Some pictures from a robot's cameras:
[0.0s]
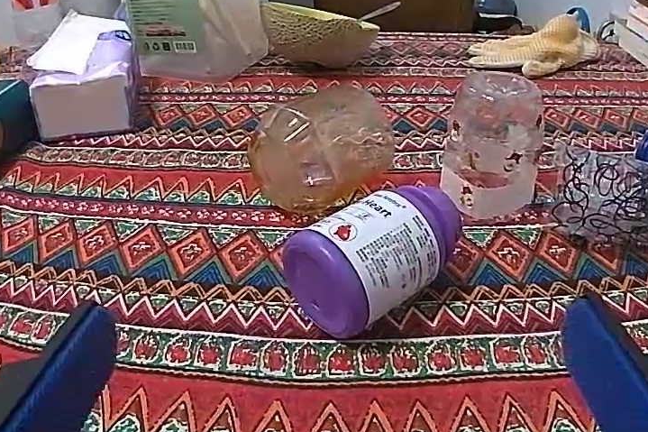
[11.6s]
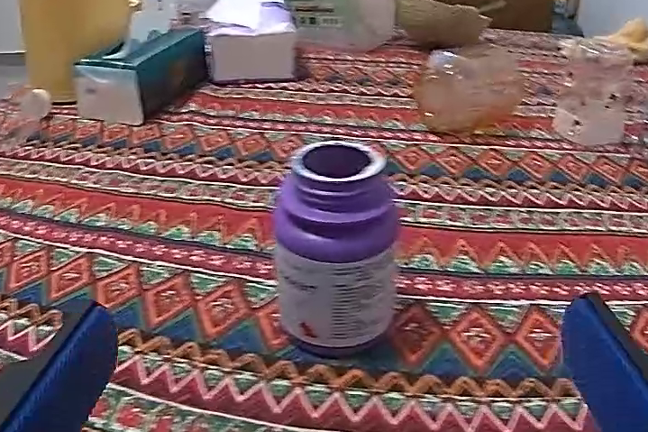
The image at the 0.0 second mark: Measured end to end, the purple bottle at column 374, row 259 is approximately 0.106 m.
